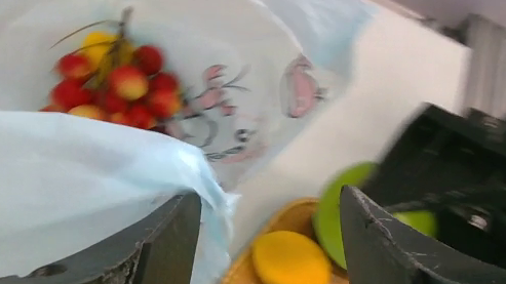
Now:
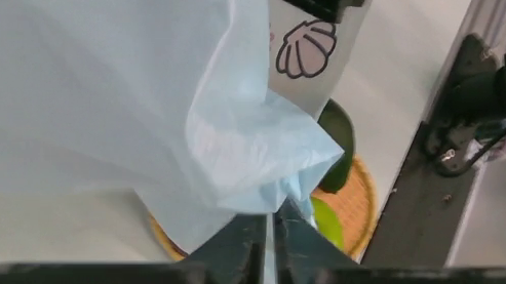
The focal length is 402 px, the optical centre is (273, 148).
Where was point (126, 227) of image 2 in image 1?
out of view
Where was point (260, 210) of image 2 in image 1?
moved
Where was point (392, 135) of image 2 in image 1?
hidden
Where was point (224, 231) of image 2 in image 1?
on the gripper
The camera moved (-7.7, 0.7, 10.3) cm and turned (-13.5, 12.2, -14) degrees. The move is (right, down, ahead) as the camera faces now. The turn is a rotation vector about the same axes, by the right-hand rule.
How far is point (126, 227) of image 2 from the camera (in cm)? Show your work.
Same point in image 1: out of view, so can't triangulate
Estimated depth ≈ 31.7 cm
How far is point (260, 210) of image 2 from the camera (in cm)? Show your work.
Same point in image 1: it moved, so can't triangulate
Estimated depth ≈ 11.8 cm
